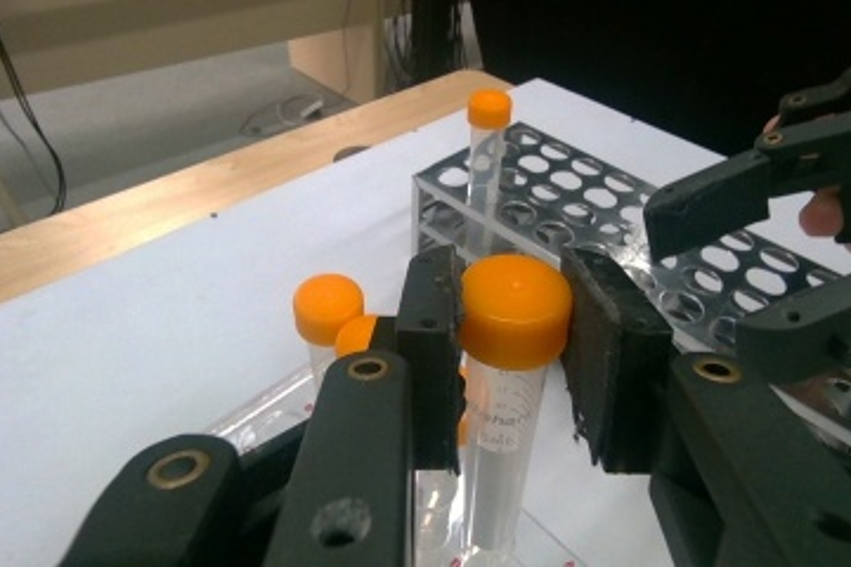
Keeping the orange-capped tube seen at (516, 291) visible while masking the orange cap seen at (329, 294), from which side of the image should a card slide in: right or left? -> Left.
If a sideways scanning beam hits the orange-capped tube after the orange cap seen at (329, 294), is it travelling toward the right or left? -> Right.
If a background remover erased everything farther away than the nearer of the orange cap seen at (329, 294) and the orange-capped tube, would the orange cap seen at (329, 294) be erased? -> Yes.
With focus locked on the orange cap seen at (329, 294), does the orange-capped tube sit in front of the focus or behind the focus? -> In front of the focus.
